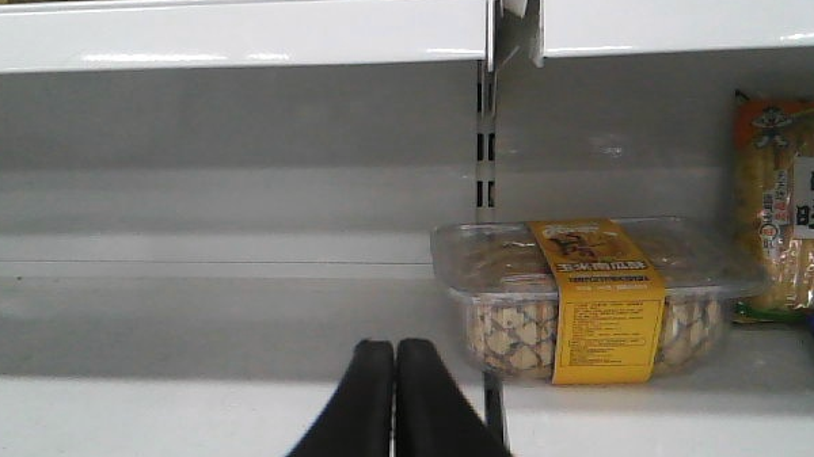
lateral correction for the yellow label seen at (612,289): right
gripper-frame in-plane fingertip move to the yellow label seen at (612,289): 15.8cm right / 14.5cm down
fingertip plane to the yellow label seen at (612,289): 32.1cm
